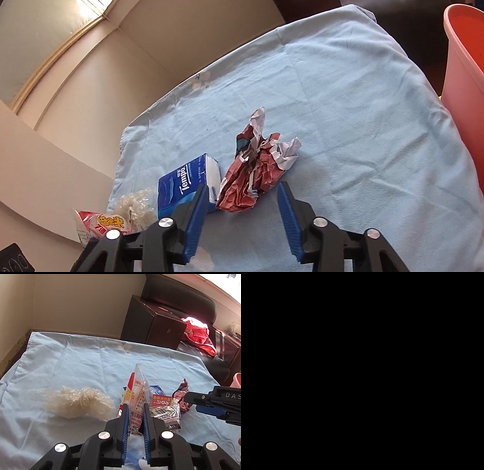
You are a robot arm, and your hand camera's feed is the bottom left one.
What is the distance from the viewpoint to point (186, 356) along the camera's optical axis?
1.410 feet

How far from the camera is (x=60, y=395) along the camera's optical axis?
177 millimetres

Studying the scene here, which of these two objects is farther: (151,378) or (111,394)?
(151,378)

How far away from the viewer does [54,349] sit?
1.009ft

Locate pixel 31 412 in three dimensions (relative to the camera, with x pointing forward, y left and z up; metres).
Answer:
(0.175, 0.132, -0.059)

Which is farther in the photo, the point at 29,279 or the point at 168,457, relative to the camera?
the point at 29,279

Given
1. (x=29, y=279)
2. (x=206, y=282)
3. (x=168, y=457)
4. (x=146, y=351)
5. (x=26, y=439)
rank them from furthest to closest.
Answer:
(x=206, y=282) > (x=29, y=279) > (x=146, y=351) > (x=26, y=439) > (x=168, y=457)

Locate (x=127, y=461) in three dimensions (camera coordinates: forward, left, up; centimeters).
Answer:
(15.5, -0.6, -11.2)

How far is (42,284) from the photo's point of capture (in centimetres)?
97.2

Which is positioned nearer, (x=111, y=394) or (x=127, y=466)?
(x=127, y=466)

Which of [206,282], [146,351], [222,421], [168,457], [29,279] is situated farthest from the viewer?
[206,282]

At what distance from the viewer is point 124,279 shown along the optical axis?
3.521ft

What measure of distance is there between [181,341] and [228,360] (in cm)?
42.8

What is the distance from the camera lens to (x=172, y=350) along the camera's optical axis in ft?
1.402

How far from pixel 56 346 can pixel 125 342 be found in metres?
0.181

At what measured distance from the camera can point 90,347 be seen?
0.352 m

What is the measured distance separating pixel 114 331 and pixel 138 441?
1338 mm

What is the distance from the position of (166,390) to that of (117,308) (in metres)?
1.157

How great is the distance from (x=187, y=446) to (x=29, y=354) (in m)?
0.308

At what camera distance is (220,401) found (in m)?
0.138

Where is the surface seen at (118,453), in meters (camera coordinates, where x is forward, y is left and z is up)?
(0.065, 0.002, -0.042)

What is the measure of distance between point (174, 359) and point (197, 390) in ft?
0.430

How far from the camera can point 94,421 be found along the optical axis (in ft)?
0.643
